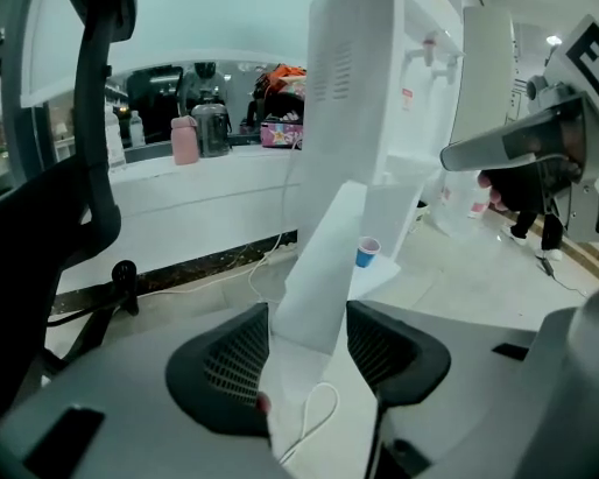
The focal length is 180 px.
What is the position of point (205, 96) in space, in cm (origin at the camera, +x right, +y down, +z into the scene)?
(-30.0, -43.9, 40.8)

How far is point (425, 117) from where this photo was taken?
0.280m

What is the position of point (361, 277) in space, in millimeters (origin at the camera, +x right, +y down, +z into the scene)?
(200, 127, 549)

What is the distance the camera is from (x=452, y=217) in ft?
2.665

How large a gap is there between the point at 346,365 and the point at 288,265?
0.378 metres

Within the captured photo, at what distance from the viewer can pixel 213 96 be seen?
421 mm

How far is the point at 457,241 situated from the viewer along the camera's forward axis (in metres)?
0.805

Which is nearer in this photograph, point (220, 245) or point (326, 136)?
point (326, 136)

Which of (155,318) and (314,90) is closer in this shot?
(314,90)

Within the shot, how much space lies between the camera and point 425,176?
0.338m

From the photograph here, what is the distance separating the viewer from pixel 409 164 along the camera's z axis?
27.3 cm

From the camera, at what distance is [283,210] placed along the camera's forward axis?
0.606 meters

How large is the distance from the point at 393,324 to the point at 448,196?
3.752 ft

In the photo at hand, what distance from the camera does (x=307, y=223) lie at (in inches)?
21.20

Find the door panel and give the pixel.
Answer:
(319,270)

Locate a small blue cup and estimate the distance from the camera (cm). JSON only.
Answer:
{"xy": [367, 251], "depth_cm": 51.5}

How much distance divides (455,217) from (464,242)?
0.163 meters

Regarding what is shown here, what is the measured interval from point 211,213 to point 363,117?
0.452 m
